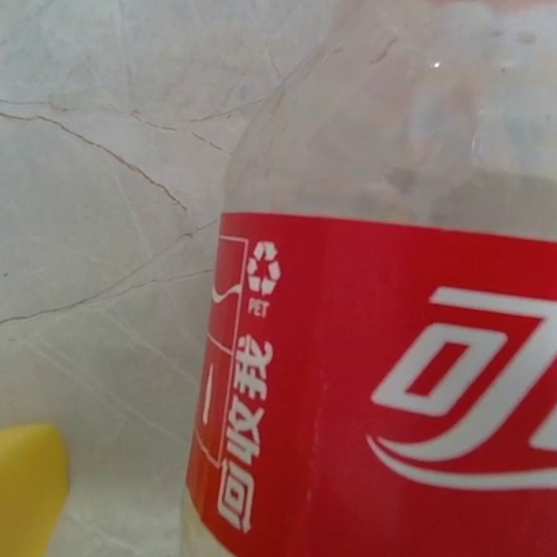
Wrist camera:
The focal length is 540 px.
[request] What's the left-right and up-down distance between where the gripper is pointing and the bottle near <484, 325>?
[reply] 0.015 metres to the right and 0.042 metres up
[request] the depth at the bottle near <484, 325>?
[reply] 0.053 metres
